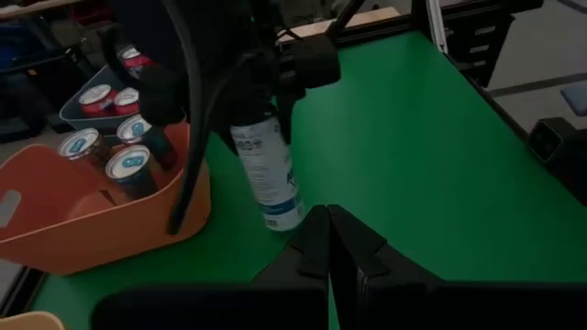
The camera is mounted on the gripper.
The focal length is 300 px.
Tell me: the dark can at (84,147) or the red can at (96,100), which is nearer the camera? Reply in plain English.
Of the dark can at (84,147) and the red can at (96,100), the shallower in depth is the dark can.
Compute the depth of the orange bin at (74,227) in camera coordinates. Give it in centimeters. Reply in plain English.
The estimated depth of the orange bin at (74,227) from the camera is 32.6 cm.
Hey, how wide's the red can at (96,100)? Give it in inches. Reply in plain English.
Edge to edge, the red can at (96,100) spans 2.4 in.
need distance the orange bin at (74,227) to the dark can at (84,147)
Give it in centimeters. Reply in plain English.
Going straight from the orange bin at (74,227) to the dark can at (84,147) covers 11.4 cm.
